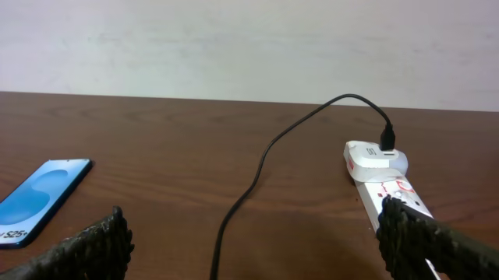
(1) The phone at (x=30, y=206) sideways from the fingers: how far? [centimeters] No need to be exact.
Solution: 27 centimetres to the left.
(2) Tell me how much farther the gripper must advance to line up with the phone at (x=30, y=206). [centimeters] No need to be exact.
Solution: 18 centimetres.
